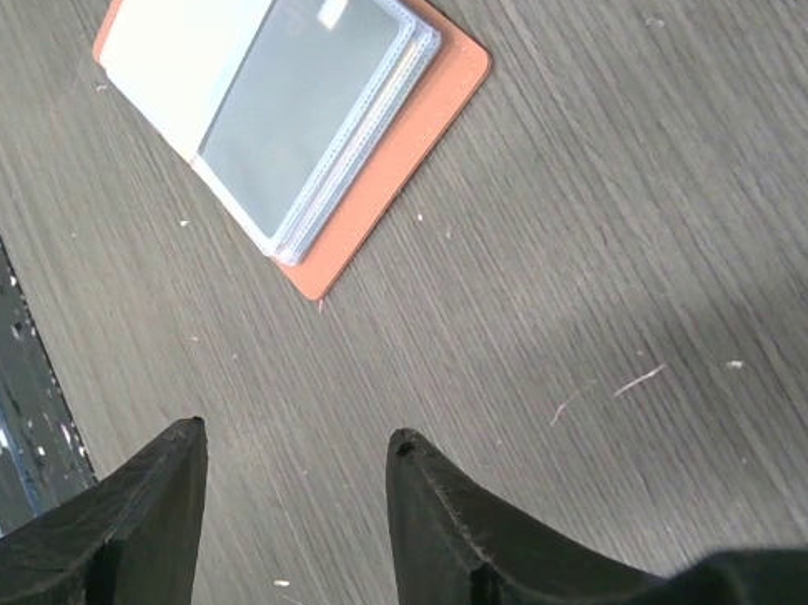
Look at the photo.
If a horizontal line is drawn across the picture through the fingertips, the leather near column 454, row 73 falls above it.
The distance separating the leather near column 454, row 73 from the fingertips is 137 mm.
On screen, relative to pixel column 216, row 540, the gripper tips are higher.
